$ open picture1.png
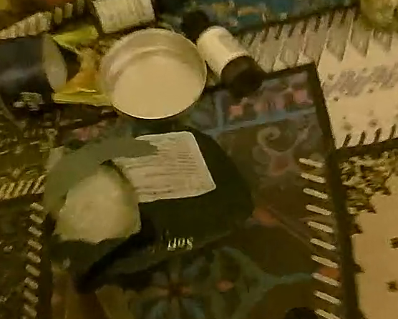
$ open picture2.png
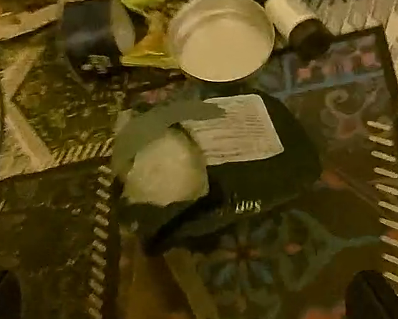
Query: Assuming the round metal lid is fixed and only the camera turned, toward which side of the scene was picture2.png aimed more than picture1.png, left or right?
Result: Left
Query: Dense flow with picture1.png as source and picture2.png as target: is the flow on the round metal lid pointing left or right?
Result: Right
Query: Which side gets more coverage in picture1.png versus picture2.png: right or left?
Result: Right
